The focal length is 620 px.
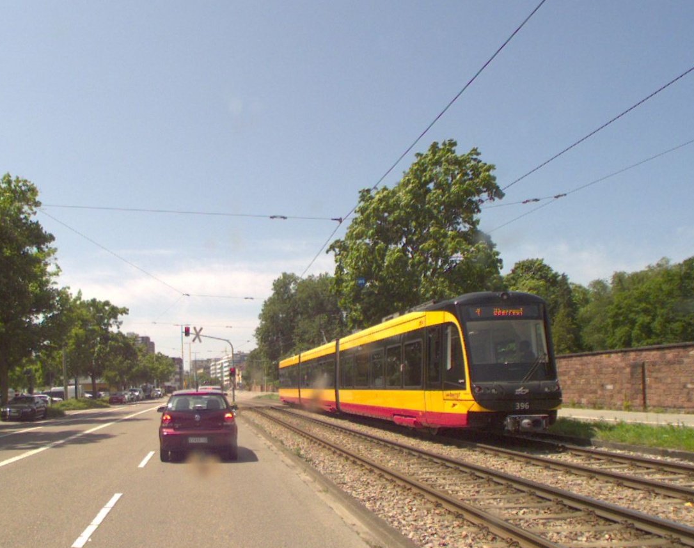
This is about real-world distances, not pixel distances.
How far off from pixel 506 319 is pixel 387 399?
184 inches

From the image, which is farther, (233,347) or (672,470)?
(233,347)

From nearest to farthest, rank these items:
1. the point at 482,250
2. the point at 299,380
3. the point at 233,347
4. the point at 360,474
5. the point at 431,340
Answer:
1. the point at 360,474
2. the point at 431,340
3. the point at 299,380
4. the point at 482,250
5. the point at 233,347

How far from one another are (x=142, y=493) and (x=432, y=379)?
30.5ft

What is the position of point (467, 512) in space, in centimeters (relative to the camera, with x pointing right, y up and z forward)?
(131, -269, 731)

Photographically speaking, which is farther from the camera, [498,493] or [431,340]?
[431,340]

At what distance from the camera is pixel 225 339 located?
160 feet

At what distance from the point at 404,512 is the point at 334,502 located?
998mm

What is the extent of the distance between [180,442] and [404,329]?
8.44 metres

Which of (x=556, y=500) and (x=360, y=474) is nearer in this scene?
(x=556, y=500)

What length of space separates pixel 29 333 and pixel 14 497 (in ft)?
102

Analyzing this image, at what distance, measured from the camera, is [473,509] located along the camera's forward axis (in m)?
7.15

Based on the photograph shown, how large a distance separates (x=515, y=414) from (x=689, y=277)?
279 feet

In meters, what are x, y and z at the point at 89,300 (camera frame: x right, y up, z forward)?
(-28.71, -2.39, 65.26)

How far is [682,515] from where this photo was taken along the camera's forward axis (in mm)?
7599

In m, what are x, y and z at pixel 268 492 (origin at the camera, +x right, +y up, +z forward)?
(-1.09, -2.98, 8.34)

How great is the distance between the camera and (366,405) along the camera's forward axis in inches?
866

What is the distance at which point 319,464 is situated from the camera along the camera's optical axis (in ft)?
37.7

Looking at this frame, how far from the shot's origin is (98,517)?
6354 millimetres

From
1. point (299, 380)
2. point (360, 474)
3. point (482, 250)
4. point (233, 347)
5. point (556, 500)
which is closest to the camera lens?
point (556, 500)

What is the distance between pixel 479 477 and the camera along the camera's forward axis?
10.6 m

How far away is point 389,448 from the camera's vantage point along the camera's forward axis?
15014 mm

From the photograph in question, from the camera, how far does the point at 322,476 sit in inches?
372
